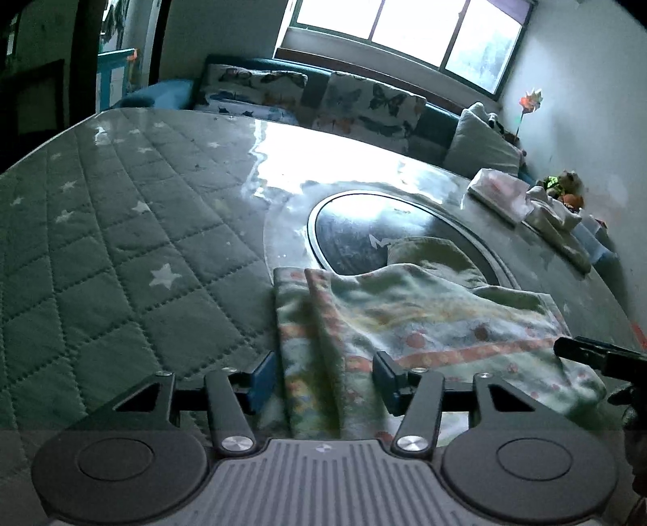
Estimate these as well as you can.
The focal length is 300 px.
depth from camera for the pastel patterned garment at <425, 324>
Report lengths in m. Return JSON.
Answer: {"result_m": 0.203}
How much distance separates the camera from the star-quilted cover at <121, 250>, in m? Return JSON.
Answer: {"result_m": 0.197}
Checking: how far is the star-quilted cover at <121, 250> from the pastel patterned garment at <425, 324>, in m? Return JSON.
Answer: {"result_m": 0.239}
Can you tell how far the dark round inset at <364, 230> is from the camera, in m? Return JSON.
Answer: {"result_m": 0.313}
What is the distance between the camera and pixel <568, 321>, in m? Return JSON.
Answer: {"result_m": 0.309}
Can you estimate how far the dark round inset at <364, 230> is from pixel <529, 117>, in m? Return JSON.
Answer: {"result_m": 2.706}
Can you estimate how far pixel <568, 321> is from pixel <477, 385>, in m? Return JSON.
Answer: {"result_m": 0.364}
